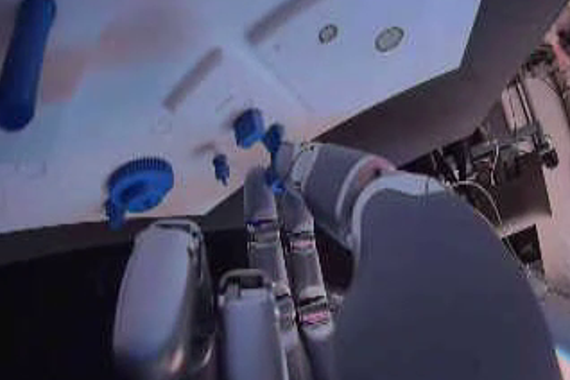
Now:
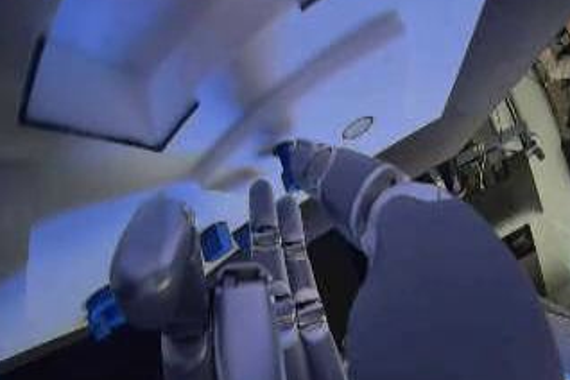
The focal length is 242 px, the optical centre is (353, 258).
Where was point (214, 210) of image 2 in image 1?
[253, 89]
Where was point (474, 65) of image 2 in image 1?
[490, 13]
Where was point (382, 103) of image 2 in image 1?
[411, 23]
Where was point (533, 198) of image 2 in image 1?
[542, 200]
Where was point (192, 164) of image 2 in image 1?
[253, 19]
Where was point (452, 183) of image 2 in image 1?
[464, 165]
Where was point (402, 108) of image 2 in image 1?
[426, 39]
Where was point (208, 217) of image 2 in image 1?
[246, 97]
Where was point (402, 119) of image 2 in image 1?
[425, 53]
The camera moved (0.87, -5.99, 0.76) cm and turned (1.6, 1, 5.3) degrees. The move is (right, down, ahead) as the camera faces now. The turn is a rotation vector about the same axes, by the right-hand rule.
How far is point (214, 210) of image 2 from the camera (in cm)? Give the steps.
Same point in image 1: (253, 89)
Lens distortion: too large to triangulate
Estimated depth ~ 14.1 cm
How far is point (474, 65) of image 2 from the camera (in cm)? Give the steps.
Same point in image 1: (490, 13)
Lens distortion: too large to triangulate
Estimated depth ~ 15.0 cm
